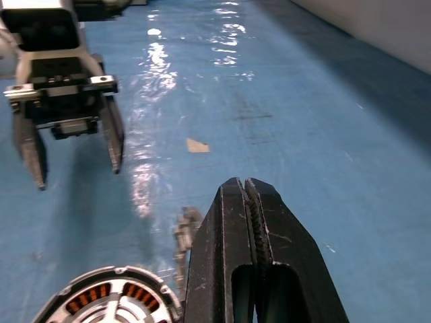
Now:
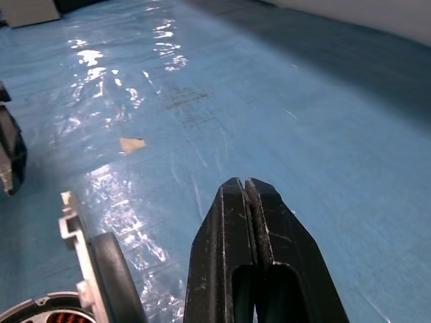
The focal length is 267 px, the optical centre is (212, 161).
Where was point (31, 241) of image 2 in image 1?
[106, 213]
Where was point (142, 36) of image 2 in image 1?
[217, 40]
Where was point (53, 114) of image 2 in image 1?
[131, 100]
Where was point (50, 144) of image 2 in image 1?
[126, 128]
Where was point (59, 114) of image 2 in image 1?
[137, 101]
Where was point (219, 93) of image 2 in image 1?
[282, 117]
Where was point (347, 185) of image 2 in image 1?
[389, 239]
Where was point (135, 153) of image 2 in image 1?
[199, 156]
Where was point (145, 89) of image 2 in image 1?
[215, 96]
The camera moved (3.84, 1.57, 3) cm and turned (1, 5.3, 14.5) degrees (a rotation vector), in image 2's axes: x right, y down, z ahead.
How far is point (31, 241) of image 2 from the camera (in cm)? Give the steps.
Match in image 1: (106, 213)
Lens distortion: small
Without the rotation = (106, 213) rotated by (-1, -5.3, -14.5) degrees = (94, 249)
Parallax in x = 94 - 31 = 63 px
Pixels from centre = 94 - 212 = -118 px
Depth = (focal length · move right - pixels from centre · move ahead) / parallax = (267 · 3.84 - (-118) · 3) / 63 = (1025.28 - (-354)) / 63 = 1379.28 / 63 = 21.9 cm
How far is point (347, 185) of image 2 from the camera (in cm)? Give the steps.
Match in image 1: (389, 239)
Lens distortion: small
Without the rotation = (389, 239) rotated by (-1, -5.3, -14.5) degrees = (370, 198)
Parallax in x = 370 - 347 = 23 px
Pixels from centre = 370 - 212 = 158 px
Depth = (focal length · move right - pixels from centre · move ahead) / parallax = (267 · 3.84 - 158 · 3) / 23 = (1025.28 - 474) / 23 = 551.28 / 23 = 24.0 cm
